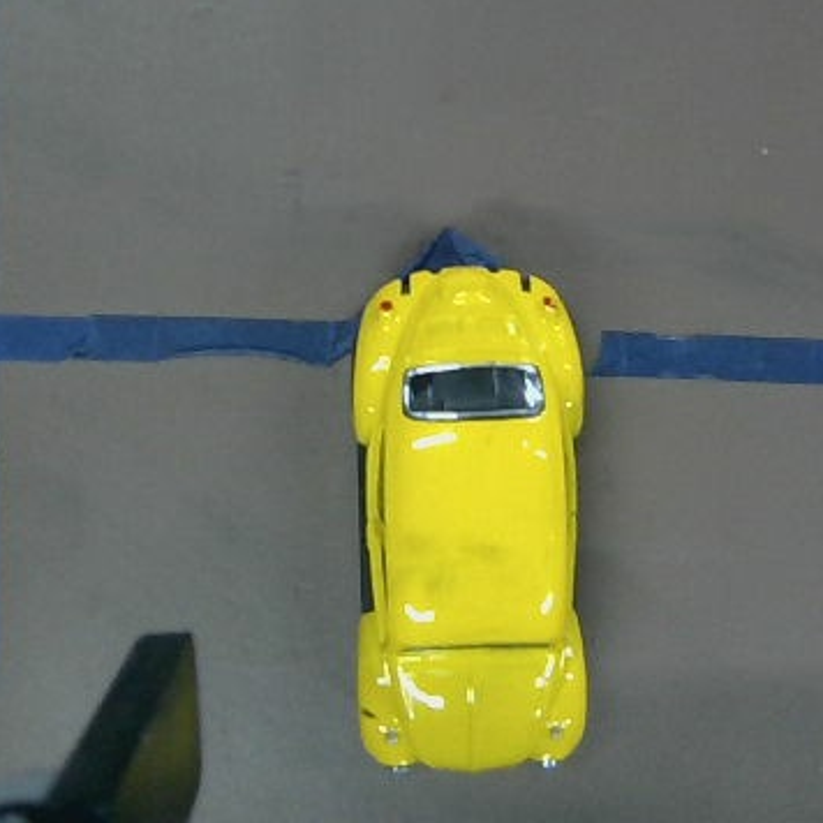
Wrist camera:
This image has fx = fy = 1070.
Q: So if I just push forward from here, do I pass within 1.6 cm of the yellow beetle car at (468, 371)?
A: No.
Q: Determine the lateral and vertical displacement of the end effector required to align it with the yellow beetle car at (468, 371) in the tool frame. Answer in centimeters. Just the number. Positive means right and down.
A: (-0.7, -3.5)
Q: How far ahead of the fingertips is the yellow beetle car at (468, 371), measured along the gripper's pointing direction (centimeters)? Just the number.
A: 4.7
